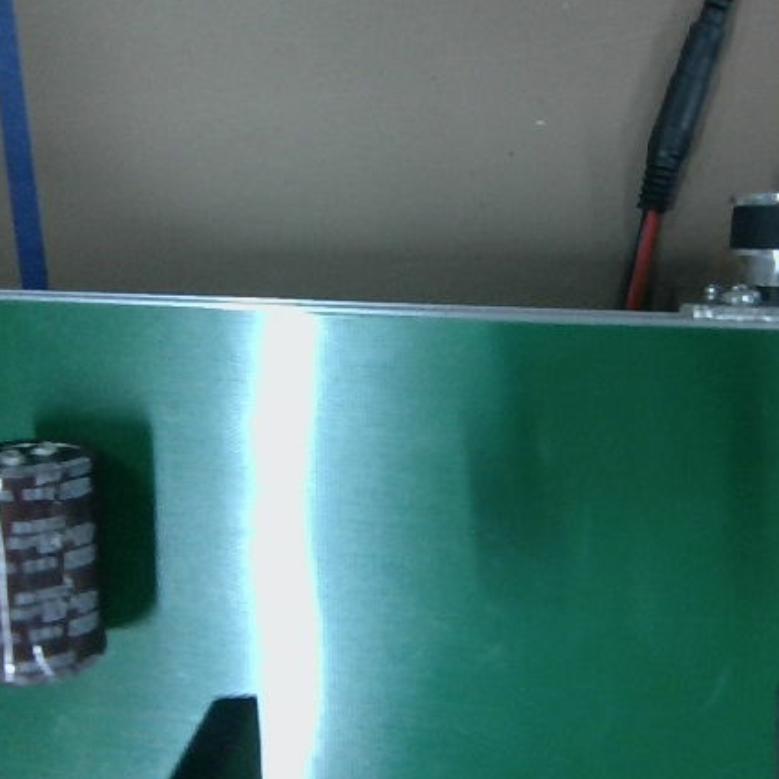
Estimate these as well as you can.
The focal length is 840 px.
**Sideways and up-down adjustment to point the claw at the capacitor? [mm]**
left 108, then up 3

**What advance is still needed to bring the fingertips level with the capacitor? [mm]**
35

